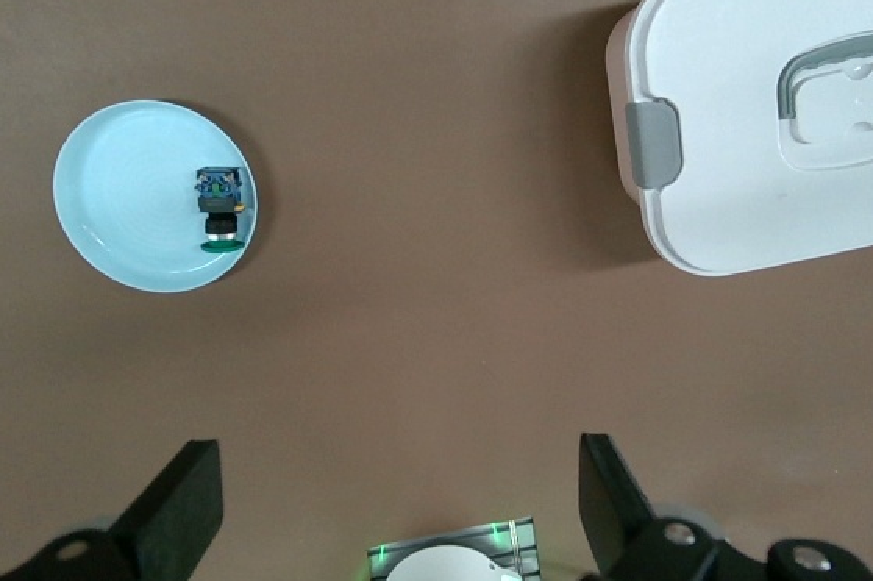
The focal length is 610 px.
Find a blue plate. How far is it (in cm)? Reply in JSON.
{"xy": [130, 160], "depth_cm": 56.6}
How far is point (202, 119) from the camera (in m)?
0.542
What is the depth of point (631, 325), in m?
0.644
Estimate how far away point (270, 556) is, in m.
0.696
